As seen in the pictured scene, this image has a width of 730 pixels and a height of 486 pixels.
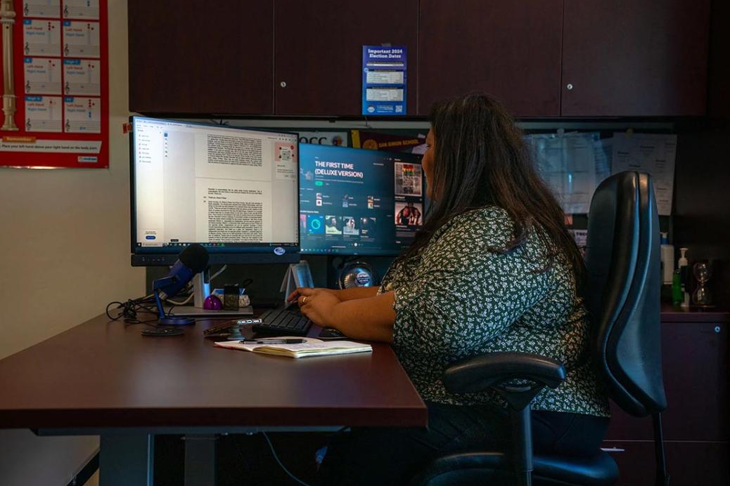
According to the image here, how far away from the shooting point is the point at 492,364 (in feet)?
3.29

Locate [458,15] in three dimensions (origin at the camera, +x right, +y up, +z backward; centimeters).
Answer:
(30, 74, -212)

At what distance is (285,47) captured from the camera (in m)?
2.11

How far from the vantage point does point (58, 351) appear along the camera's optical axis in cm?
117

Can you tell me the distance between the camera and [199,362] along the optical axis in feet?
3.62

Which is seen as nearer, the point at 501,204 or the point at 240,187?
the point at 501,204

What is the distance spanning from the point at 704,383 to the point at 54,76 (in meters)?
2.38

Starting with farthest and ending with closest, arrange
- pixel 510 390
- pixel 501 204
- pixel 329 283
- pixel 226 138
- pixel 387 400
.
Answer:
1. pixel 329 283
2. pixel 226 138
3. pixel 501 204
4. pixel 510 390
5. pixel 387 400

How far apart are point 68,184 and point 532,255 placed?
5.83ft

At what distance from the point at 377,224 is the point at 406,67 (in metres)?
0.52

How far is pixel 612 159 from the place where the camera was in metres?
2.36

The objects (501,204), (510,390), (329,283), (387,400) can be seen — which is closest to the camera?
(387,400)

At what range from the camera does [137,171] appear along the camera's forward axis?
175 centimetres

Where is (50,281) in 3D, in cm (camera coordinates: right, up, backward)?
(-112, -14, -234)

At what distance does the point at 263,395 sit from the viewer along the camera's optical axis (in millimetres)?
872

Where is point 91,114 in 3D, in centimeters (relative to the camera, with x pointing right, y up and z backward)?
(-96, 45, -231)

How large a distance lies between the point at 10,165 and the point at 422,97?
145cm

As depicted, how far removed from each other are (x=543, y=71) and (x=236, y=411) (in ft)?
5.57

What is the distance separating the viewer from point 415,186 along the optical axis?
2270 millimetres

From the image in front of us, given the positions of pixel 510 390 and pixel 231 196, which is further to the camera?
pixel 231 196

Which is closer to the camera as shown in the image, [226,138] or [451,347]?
[451,347]

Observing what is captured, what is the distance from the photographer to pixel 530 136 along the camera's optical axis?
2.37 meters

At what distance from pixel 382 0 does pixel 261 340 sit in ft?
4.28
